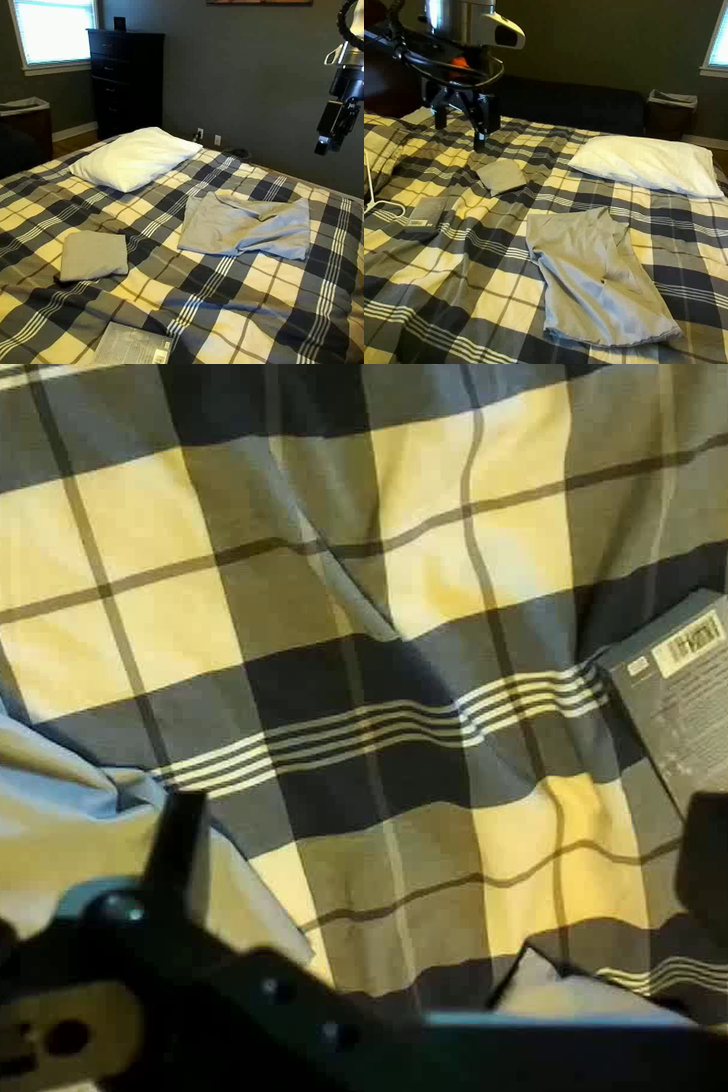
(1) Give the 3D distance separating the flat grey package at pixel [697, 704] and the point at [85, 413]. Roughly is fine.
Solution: 52 cm
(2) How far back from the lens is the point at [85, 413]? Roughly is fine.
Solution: 54 cm
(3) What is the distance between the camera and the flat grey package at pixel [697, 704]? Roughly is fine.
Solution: 74 cm
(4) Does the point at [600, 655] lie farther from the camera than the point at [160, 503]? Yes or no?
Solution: yes
